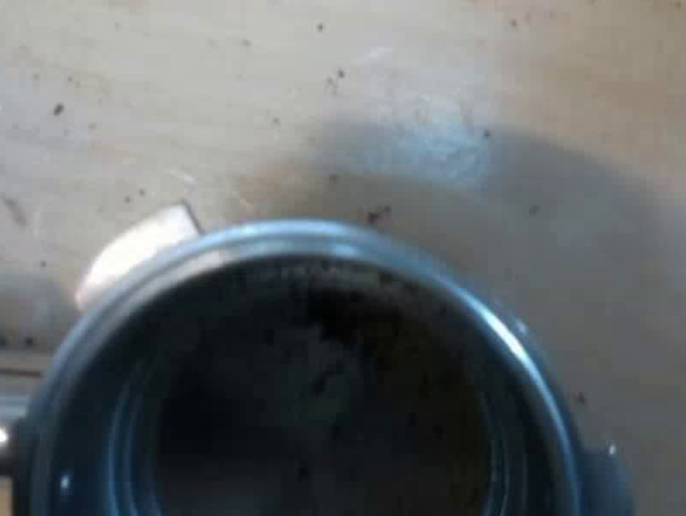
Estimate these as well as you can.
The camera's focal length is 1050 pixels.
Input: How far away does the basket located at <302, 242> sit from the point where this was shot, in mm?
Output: 100 millimeters
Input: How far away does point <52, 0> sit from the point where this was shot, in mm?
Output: 145 millimeters
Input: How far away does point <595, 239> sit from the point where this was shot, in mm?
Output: 138 millimeters
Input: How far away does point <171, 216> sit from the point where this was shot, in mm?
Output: 147 millimeters
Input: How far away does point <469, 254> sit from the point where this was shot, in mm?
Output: 141 millimeters
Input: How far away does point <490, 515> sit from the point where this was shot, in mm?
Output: 127 millimeters
